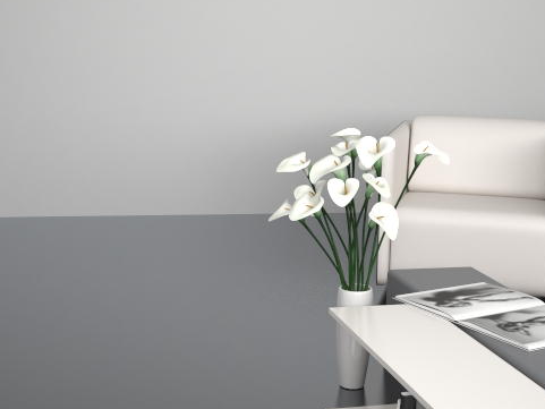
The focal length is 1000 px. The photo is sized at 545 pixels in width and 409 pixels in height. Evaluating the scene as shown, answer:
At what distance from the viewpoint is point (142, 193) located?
5.71 m

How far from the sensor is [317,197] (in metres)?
2.92

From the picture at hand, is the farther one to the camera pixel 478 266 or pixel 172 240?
pixel 172 240

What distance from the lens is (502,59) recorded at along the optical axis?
5998 mm

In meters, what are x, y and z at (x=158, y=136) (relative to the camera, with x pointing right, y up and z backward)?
(-0.65, 0.39, -5.67)

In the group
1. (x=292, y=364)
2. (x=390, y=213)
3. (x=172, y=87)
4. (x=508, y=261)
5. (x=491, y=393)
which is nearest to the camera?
(x=491, y=393)

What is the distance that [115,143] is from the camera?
564cm

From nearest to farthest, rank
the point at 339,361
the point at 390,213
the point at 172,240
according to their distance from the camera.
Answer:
the point at 390,213 → the point at 339,361 → the point at 172,240

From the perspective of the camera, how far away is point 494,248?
395 centimetres

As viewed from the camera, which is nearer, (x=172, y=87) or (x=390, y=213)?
(x=390, y=213)

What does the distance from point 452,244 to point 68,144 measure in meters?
2.50

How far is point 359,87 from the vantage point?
5.85 metres

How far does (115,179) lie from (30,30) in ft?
3.10

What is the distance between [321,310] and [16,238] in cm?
188

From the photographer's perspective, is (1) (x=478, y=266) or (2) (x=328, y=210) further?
(2) (x=328, y=210)

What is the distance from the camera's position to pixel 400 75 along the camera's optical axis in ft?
19.3

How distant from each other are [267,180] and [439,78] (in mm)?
1201

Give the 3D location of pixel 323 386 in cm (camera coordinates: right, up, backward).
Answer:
(16, -56, -310)

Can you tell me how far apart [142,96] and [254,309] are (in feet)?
6.86

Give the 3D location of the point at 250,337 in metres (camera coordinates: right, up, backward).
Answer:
(-0.08, -0.47, -3.58)

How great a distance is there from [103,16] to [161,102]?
1.88 ft

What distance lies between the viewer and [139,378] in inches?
124

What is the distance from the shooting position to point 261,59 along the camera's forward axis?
5.71 m
